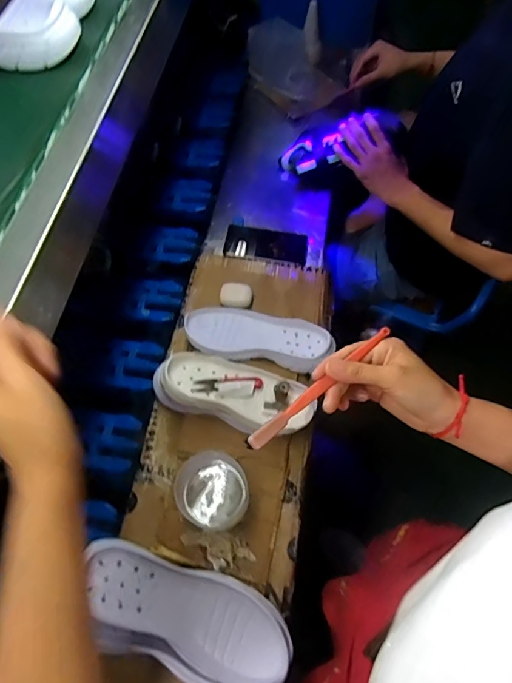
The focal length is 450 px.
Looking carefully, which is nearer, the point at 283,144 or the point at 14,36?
the point at 14,36

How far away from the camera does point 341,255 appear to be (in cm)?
100.4

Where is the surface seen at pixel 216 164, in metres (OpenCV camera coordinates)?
(-0.093, -0.415, 1.047)

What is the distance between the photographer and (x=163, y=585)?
1.768ft

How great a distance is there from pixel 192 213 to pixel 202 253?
0.140m

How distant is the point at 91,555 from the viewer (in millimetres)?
529

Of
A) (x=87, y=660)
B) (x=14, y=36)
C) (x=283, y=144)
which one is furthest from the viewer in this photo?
(x=283, y=144)

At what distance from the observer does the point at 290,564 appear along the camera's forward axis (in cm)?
62.0

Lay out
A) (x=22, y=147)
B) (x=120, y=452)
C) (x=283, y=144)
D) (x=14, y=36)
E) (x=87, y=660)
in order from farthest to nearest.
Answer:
(x=283, y=144), (x=120, y=452), (x=14, y=36), (x=22, y=147), (x=87, y=660)

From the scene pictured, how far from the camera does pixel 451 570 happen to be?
0.282m

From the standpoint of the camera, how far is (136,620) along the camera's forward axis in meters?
0.513

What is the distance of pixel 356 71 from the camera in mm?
1024

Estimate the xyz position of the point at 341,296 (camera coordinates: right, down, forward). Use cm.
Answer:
(19.8, -10.3, 103.2)

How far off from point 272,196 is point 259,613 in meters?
0.812

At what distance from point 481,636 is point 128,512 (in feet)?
1.732

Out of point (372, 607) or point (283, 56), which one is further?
point (283, 56)

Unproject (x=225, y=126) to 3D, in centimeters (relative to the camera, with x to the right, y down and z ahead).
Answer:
(-7.4, -52.1, 108.5)

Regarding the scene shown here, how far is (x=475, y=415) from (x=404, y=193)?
0.554m

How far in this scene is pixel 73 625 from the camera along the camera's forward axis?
0.879 feet

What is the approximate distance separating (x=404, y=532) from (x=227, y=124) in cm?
95.4

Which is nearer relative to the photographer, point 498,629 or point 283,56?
point 498,629

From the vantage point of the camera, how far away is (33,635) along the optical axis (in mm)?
251

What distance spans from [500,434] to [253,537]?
0.373 meters
